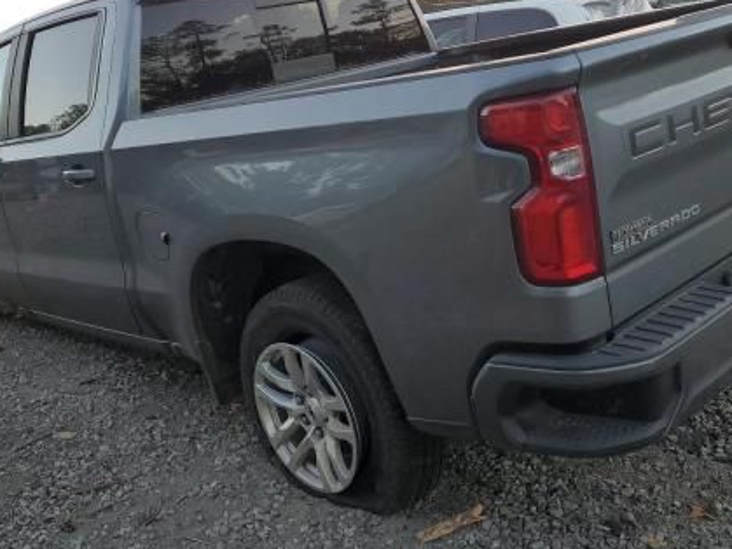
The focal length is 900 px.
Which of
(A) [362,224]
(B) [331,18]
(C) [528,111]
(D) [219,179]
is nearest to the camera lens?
(C) [528,111]

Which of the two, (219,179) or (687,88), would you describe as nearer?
(687,88)

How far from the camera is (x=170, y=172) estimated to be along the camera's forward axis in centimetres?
320

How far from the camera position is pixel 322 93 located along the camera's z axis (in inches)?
104

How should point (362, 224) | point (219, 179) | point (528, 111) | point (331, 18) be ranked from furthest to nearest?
1. point (331, 18)
2. point (219, 179)
3. point (362, 224)
4. point (528, 111)

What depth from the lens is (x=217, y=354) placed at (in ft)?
11.3

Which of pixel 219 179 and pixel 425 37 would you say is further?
pixel 425 37

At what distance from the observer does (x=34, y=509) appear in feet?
11.3

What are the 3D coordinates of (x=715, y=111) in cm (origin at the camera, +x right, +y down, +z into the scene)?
(100, -47, 255)

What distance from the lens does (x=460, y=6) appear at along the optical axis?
9.88 metres

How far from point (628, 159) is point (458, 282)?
0.53 m

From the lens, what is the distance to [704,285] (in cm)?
256

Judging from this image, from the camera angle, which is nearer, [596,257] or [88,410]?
[596,257]

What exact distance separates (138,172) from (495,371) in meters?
1.67

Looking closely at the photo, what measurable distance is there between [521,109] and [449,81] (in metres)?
0.22

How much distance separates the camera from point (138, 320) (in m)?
3.76

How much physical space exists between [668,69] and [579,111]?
1.40 ft

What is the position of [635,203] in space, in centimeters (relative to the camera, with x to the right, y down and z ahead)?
(70, -18, 233)

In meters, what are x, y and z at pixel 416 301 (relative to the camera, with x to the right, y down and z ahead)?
(0.14, 0.07, 2.49)

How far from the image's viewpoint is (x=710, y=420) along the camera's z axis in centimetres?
338

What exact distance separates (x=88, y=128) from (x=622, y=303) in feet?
7.59

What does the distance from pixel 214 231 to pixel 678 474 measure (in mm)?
1776

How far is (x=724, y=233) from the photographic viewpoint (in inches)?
105
